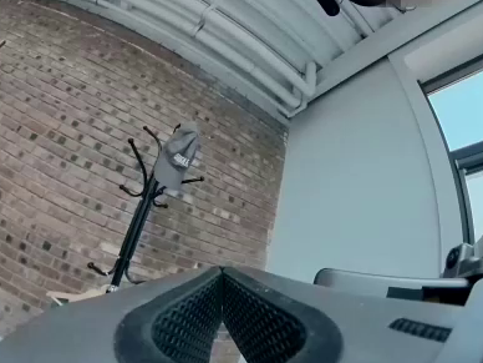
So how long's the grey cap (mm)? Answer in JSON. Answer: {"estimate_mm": 263}
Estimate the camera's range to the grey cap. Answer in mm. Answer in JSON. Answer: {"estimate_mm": 669}
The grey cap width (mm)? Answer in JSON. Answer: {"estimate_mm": 119}
